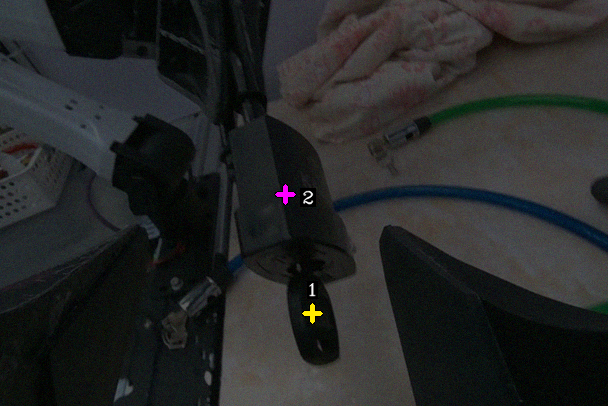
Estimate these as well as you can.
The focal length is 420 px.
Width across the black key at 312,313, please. It's about 1.3 cm across.
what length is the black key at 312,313 2.8 cm or so.
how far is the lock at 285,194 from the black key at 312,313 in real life Close to 3.7 cm.
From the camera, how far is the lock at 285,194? I'd say 12.9 cm.
